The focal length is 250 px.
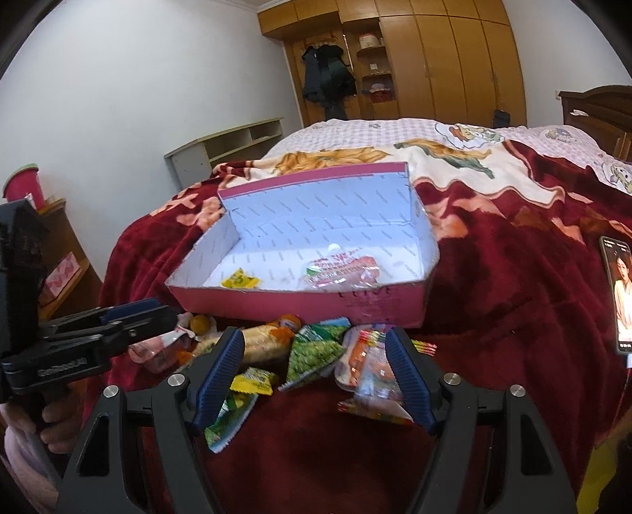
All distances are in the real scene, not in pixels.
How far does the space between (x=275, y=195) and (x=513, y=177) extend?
0.52 meters

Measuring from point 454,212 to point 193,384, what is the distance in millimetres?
313

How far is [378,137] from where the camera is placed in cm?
86.9

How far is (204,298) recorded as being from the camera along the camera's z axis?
0.776 ft

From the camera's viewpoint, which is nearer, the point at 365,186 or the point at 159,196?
the point at 365,186

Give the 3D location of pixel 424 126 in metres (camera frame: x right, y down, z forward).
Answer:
(0.434, -0.532, 0.822)

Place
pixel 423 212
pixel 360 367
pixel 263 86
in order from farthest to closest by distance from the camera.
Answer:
pixel 263 86
pixel 423 212
pixel 360 367

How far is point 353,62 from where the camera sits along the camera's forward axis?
2491 millimetres

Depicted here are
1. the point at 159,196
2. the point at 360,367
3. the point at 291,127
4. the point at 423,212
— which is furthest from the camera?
the point at 291,127

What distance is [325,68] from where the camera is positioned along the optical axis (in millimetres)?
2554

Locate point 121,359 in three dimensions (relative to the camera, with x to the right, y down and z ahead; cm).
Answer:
(-23.6, 12.1, 20.8)

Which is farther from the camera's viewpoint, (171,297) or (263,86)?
(263,86)

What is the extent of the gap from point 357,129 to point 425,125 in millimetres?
300

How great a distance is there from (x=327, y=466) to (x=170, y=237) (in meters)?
0.48

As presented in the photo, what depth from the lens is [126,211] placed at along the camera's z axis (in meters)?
1.19

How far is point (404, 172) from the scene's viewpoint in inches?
10.07

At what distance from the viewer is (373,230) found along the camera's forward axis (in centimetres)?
31.4

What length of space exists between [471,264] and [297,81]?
3.80 metres

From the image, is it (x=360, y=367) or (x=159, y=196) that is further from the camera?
(x=159, y=196)

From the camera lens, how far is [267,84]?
7.938 ft

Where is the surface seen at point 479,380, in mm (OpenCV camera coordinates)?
(109, 81, 121)

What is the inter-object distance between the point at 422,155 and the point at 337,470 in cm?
64.0

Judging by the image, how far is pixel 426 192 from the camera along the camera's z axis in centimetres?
37.7
